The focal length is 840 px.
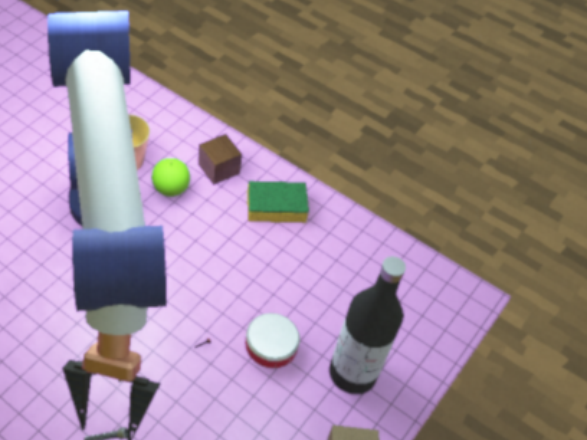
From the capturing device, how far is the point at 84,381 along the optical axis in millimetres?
1041

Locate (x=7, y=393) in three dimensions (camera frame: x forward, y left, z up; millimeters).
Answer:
(1259, 437, -268)

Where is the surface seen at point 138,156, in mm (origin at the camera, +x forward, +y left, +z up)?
(1516, 282, 116)

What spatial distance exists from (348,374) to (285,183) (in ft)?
1.289

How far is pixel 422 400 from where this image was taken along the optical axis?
1.351m

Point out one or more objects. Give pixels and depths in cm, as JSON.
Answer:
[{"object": "sponge", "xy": [276, 202], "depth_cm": 150.6}, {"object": "bottle", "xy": [369, 331], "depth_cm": 119.3}, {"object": "block", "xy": [219, 158], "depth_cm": 152.1}]

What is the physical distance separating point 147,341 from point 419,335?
1.450ft

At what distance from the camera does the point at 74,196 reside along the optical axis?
1.458 metres

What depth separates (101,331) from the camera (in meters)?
0.983

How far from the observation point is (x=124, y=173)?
101.5 cm

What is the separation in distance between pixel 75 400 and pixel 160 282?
0.225 m

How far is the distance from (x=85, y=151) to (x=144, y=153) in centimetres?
51.1

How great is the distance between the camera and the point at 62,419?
1248 millimetres

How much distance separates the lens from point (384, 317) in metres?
1.179

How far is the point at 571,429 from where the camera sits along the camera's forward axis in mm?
2097
